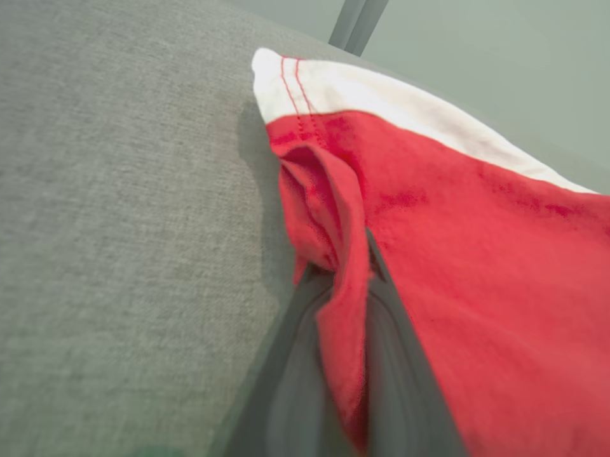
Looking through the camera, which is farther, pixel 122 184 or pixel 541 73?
pixel 541 73

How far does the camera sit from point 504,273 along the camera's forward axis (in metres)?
0.12

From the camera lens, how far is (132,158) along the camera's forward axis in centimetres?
11.2

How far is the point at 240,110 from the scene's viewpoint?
0.15 m

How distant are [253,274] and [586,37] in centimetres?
78.7

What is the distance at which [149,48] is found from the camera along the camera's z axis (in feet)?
0.50

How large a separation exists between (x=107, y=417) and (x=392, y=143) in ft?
0.38

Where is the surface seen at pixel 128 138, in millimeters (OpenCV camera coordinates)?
(-63, -33, 116)

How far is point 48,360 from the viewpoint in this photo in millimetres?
75

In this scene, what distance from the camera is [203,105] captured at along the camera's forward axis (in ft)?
0.46

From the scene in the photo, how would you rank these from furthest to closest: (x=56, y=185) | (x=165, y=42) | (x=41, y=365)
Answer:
(x=165, y=42)
(x=56, y=185)
(x=41, y=365)

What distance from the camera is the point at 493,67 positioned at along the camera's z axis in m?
0.57

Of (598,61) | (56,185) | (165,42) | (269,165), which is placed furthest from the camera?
(598,61)

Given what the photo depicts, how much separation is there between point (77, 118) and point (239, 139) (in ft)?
0.18

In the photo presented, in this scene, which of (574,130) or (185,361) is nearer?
(185,361)

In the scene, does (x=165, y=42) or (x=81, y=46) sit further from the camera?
(x=165, y=42)

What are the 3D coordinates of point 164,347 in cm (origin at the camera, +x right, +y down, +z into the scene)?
(-3.6, 3.1, 8.4)

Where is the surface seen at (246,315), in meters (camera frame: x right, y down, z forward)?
(-0.017, 0.026, 0.095)

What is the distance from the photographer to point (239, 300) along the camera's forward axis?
97 mm

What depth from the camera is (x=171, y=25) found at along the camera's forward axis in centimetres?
17.3

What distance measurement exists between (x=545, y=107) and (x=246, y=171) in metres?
0.81
